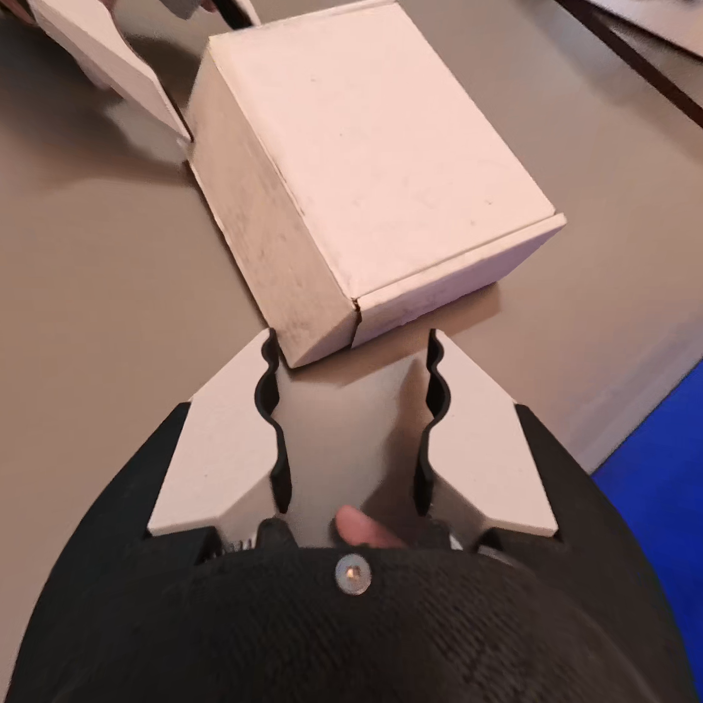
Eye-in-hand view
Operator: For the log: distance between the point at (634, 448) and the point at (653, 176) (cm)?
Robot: about 20.7 centimeters
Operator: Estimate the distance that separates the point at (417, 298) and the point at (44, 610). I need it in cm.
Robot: about 13.1 centimeters
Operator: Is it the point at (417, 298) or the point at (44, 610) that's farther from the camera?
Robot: the point at (417, 298)
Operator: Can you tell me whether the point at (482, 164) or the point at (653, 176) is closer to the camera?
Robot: the point at (482, 164)
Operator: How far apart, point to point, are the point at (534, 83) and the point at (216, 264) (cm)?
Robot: about 27.7 centimeters
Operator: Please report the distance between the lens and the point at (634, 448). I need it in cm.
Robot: about 15.4 centimeters
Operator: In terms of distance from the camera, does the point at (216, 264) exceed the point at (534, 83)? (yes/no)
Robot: no
